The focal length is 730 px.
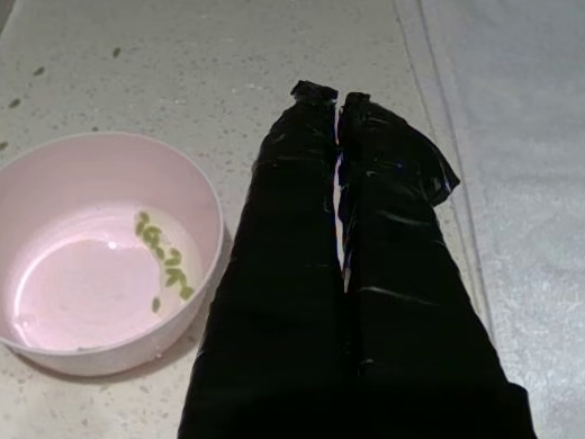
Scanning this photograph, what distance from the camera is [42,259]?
35.7 centimetres

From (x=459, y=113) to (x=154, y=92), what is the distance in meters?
0.179

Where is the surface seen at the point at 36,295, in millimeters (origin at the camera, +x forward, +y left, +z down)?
(346, 122, 36)

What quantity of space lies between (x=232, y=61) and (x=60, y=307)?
18.9 cm

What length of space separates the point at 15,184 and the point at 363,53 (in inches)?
8.91

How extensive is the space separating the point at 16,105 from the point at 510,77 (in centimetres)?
29.3

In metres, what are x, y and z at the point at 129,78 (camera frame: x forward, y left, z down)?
(0.438, 0.099, -0.086)

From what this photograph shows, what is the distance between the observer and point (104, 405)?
319mm

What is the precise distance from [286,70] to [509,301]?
0.190 m

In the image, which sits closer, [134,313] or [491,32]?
[134,313]

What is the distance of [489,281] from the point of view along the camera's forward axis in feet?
1.193

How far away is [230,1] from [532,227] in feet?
0.801

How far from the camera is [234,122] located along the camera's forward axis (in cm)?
42.0

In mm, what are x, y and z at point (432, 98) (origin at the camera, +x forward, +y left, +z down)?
(436, -81, -72)

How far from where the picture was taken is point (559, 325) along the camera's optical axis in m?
0.350

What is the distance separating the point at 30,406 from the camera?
0.318 m

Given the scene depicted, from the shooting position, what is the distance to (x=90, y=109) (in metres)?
0.421

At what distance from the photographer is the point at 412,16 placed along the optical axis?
0.478m

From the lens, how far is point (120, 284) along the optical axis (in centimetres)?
35.0

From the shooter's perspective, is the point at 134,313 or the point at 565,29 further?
the point at 565,29

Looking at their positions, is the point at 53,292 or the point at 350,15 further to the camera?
the point at 350,15
